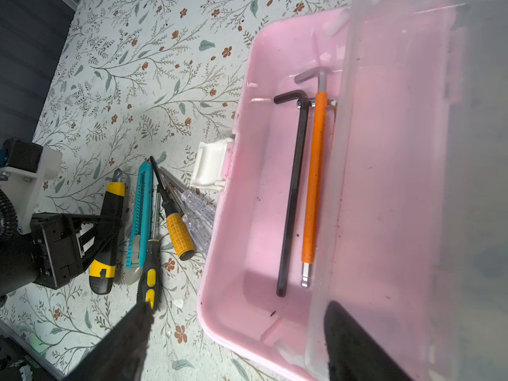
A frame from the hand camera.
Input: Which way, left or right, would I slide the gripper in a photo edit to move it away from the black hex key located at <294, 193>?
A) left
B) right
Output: A) left
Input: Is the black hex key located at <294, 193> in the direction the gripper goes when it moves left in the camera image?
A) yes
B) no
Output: B) no
